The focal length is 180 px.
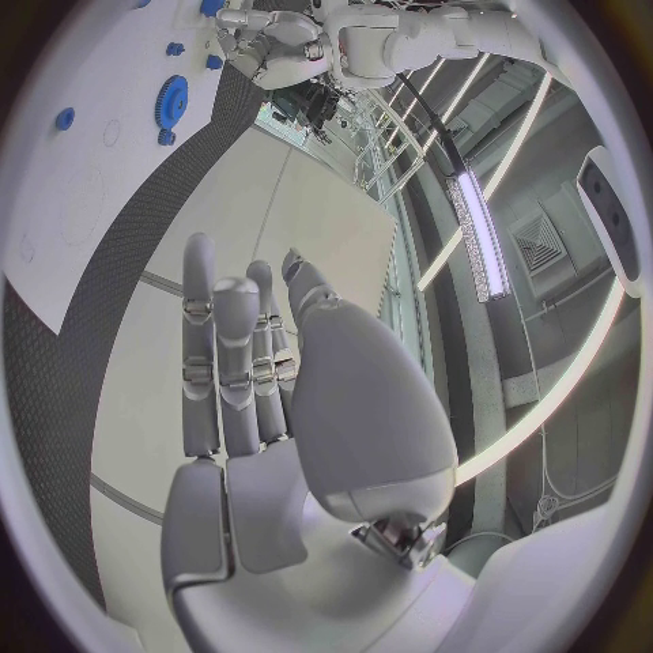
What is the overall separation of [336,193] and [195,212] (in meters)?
0.953

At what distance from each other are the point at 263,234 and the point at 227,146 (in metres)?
0.676

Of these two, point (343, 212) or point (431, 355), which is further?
point (431, 355)

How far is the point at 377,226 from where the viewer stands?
4.097ft

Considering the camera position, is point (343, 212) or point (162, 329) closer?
point (162, 329)

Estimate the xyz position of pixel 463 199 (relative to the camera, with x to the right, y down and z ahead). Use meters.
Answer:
(0.482, -0.343, 0.450)

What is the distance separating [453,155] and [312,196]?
89.3cm

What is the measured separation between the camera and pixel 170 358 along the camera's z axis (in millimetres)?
734

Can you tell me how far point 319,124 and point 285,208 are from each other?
3.470ft

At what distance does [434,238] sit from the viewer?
7.422 feet

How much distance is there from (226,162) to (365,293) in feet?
4.039

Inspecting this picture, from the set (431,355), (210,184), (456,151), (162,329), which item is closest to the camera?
(456,151)

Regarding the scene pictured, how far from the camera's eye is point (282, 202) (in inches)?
43.05

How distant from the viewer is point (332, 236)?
1187 millimetres

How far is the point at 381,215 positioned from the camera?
1244mm

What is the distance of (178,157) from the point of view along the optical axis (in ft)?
0.694

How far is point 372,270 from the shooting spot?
127.9 cm

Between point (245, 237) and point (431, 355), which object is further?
point (431, 355)

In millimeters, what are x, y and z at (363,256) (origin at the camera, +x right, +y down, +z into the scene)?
(313, -400, 1252)

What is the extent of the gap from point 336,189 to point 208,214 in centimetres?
86.8

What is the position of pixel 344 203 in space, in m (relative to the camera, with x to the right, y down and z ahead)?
(0.176, -0.693, 1.175)

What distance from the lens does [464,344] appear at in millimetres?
1673

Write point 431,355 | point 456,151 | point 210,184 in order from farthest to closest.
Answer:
point 431,355 > point 210,184 > point 456,151
